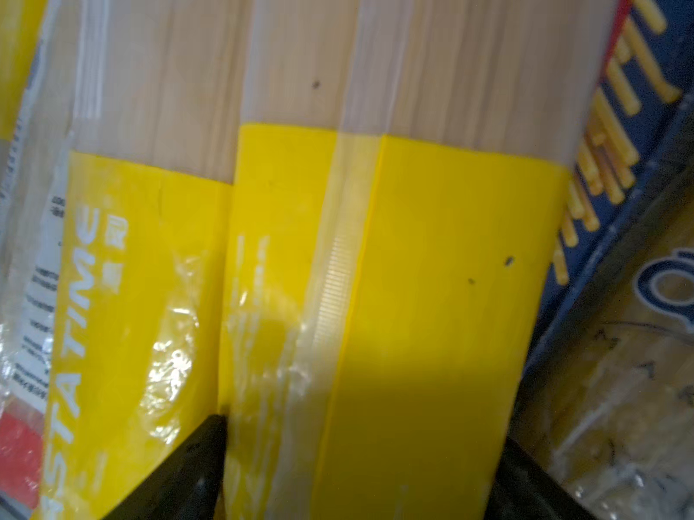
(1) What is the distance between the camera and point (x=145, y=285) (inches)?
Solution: 4 inches or so.
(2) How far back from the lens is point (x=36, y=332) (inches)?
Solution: 5 inches, roughly.
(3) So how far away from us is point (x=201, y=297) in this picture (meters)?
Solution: Around 0.09 meters.
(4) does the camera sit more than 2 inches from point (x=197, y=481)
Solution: yep
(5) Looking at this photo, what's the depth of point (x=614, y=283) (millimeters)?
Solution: 87 millimeters.
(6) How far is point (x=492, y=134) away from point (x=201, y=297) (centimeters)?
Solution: Just about 9 centimeters.
